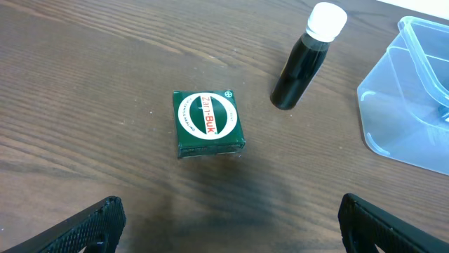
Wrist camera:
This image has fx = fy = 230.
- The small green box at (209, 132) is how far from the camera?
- 206 millimeters.
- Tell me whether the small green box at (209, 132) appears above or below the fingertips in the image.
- Above.
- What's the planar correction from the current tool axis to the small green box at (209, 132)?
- 14 millimeters to the left, then 23 millimeters down.
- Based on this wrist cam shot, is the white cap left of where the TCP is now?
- Nope.
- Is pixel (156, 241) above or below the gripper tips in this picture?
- Below.
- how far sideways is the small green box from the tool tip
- 14 millimeters to the left.
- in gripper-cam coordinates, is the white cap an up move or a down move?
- Up.
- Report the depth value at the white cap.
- 194 millimeters.
